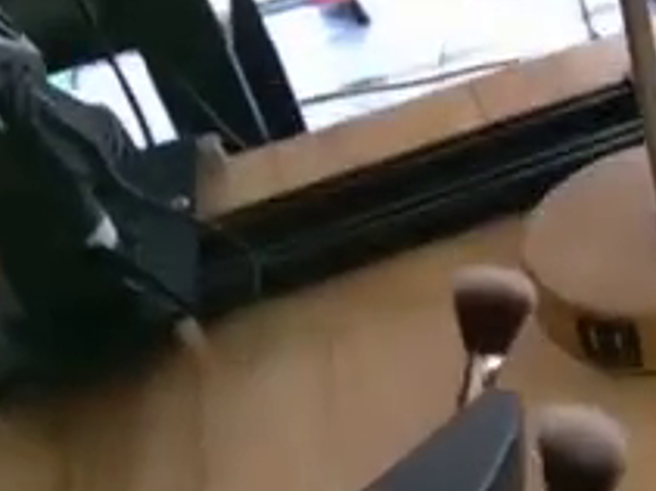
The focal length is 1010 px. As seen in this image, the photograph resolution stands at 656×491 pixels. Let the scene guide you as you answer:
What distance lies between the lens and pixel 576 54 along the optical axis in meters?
0.64

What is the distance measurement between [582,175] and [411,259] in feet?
0.34

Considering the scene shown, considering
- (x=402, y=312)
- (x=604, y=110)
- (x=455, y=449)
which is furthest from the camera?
(x=604, y=110)

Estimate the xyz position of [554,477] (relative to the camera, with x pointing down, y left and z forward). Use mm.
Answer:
(58, -56, 245)

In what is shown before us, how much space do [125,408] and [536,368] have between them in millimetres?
200

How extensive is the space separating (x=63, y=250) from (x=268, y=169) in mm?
150

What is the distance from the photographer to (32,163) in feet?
1.65

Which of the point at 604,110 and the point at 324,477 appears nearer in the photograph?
the point at 324,477

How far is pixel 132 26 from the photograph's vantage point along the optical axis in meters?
0.93

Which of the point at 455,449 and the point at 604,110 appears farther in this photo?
the point at 604,110

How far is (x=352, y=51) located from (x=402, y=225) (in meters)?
2.67

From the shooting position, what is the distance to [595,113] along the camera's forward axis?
0.56 m

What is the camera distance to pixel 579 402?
0.40m

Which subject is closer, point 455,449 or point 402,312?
point 455,449

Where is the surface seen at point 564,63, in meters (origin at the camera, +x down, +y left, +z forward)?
(-0.117, -0.151, 0.631)

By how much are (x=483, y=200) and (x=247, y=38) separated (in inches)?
21.96

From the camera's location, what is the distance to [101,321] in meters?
0.54

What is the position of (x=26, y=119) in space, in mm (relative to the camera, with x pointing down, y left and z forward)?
(-56, 129, 490)

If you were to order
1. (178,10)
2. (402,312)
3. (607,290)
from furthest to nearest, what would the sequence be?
(178,10)
(402,312)
(607,290)

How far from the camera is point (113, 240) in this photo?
0.53m

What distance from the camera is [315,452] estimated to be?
1.431 feet

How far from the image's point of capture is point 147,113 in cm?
95.9

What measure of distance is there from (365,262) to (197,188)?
5.19 inches
